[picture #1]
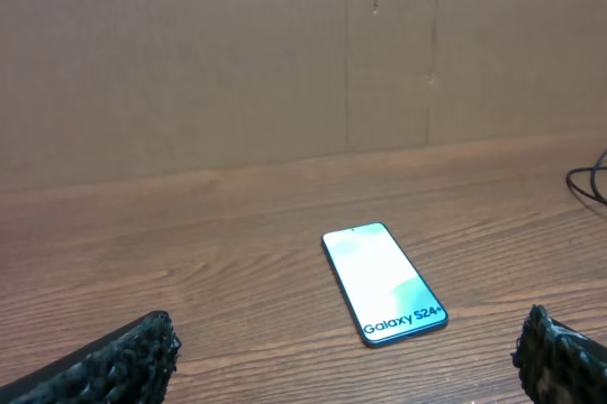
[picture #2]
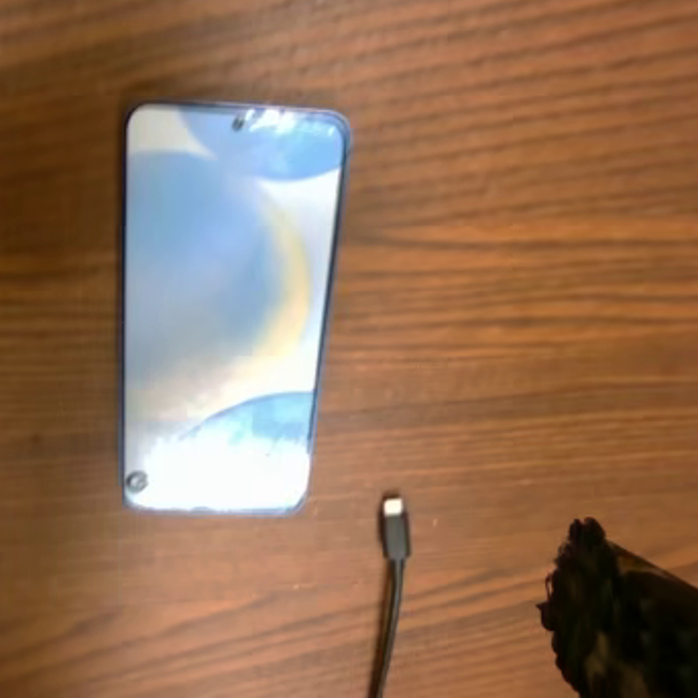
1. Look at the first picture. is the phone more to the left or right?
right
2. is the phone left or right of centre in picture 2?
left
